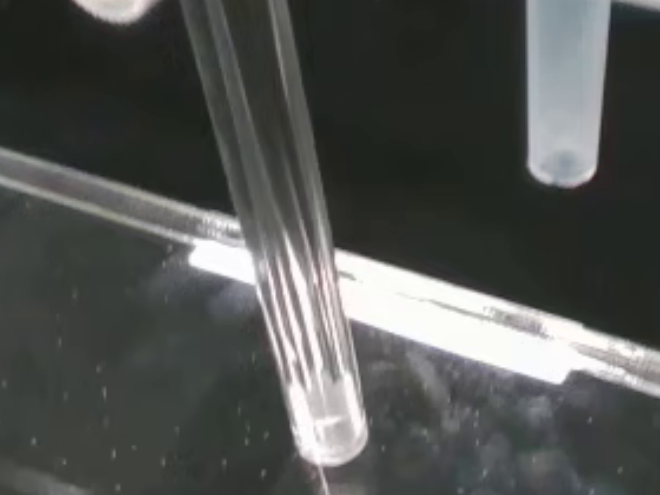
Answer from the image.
What's the camera's distance to the spot at (168,27)? Round it.
0.42 m
I'm wondering how far the spot at (446,401) is from the spot at (81,291). Round it.
0.10 m
Where along the depth axis is the spot at (81,291), counting from the camera? Round it.
0.35 m
What's the range from the camera to the spot at (446,401)? Round it.
0.32 m
The spot at (588,269) closer than 0.19 m to the lens?
nope
